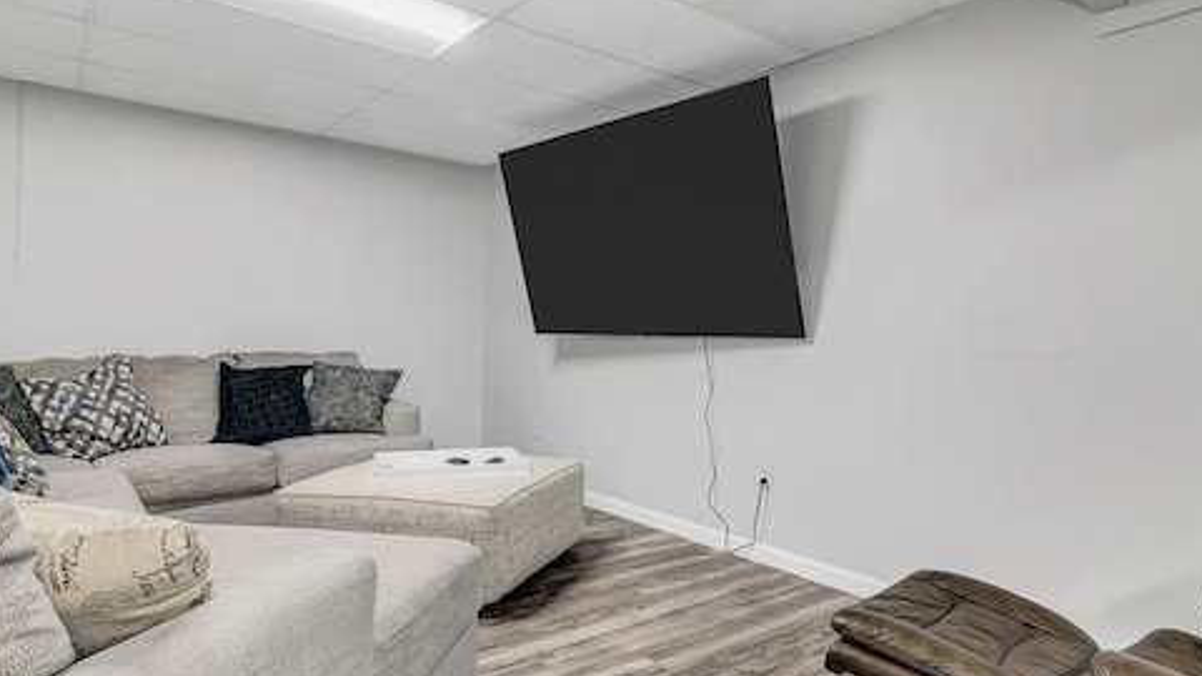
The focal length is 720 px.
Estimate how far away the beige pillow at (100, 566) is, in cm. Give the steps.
Opposite edges: (37, 576), (211, 576)
Real span ≈ 27.0 cm
Span in the image = 211 - 37 = 174 px
Distance from the camera = focal length × real span / span in the image = 720 × 27.0 / 174 = 111.7 cm
